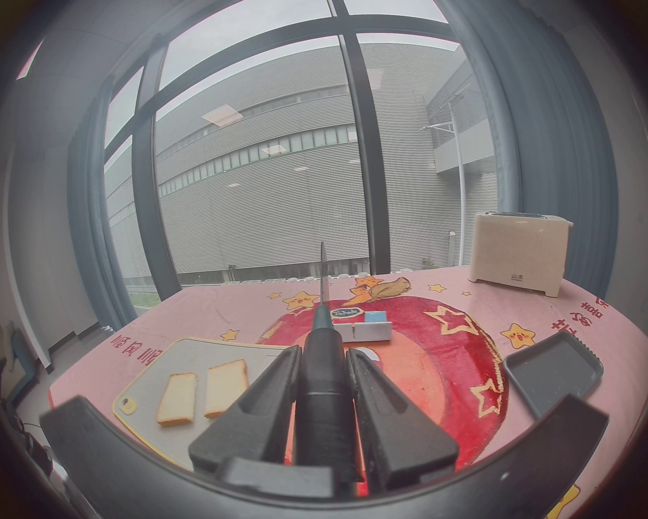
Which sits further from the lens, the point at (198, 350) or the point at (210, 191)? the point at (210, 191)
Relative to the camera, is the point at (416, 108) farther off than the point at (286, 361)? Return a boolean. true
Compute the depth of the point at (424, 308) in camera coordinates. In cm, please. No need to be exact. ~30cm
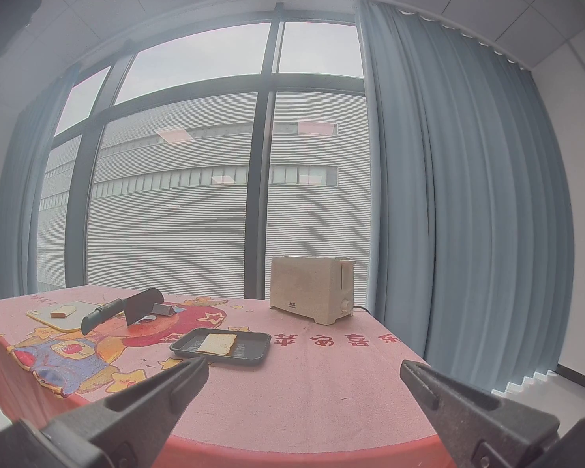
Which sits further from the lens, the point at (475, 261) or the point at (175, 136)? the point at (175, 136)
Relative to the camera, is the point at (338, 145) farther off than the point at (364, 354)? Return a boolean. true
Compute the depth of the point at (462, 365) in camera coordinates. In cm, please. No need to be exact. ~77cm
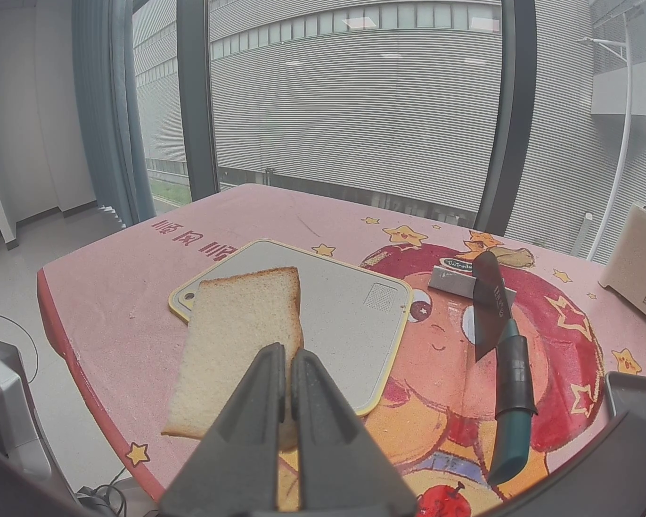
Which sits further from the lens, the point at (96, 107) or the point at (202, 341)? the point at (96, 107)
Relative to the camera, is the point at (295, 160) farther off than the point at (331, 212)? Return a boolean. true
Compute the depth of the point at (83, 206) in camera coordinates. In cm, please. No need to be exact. ~220cm
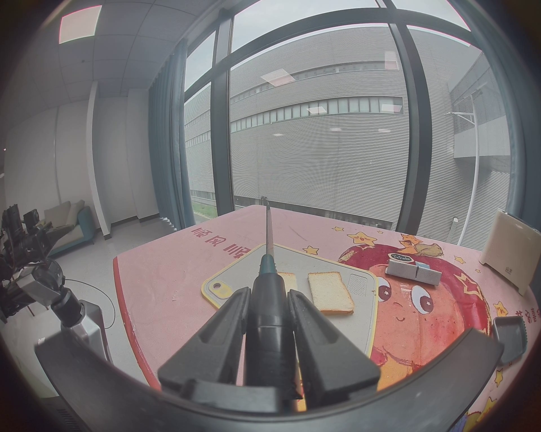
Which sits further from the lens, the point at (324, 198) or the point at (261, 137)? the point at (261, 137)
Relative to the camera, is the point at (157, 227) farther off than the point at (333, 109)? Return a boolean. true
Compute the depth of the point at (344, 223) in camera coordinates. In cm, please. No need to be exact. ~47cm
